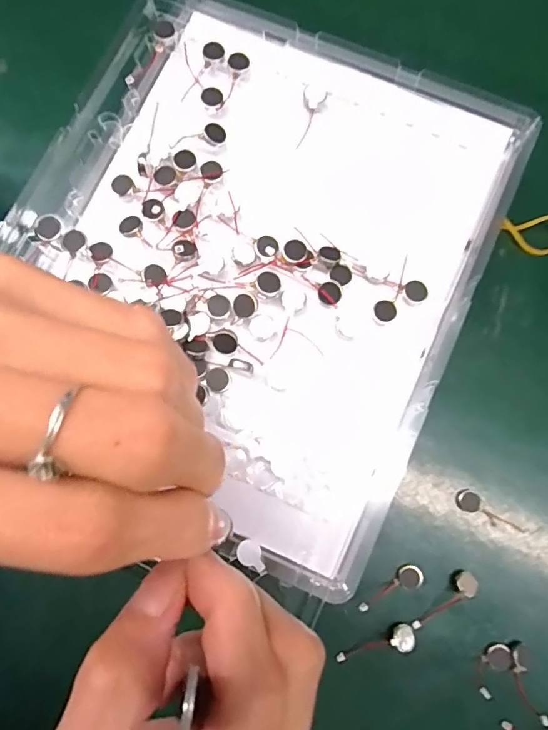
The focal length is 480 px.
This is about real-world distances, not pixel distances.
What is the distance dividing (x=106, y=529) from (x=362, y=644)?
0.169 m

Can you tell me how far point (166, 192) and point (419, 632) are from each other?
0.702ft

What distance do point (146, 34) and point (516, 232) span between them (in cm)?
19.4

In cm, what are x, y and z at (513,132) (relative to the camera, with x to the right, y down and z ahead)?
(10.4, -10.1, 20.9)

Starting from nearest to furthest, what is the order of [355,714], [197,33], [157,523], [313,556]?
[157,523] < [313,556] < [355,714] < [197,33]

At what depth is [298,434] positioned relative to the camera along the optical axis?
188 mm

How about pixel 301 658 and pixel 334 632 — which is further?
pixel 334 632

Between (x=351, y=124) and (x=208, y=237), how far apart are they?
0.282ft

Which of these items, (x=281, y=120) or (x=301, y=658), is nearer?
(x=301, y=658)

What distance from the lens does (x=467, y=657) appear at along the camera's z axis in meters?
0.206

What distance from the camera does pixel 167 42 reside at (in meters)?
0.213

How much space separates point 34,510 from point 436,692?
0.203 m

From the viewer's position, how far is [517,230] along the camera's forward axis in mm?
237

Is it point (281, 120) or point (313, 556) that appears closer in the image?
point (313, 556)

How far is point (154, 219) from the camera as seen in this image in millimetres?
199

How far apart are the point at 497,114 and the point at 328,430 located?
15.5 centimetres

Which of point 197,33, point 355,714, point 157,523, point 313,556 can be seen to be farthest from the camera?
point 197,33

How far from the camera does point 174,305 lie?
18.5 centimetres

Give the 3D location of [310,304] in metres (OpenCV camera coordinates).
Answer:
(0.015, -0.025, 0.196)

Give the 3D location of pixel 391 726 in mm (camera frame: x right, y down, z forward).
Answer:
(49, 153, 204)

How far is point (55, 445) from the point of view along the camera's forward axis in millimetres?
78

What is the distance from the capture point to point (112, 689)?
95 millimetres

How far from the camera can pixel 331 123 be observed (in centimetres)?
21.9
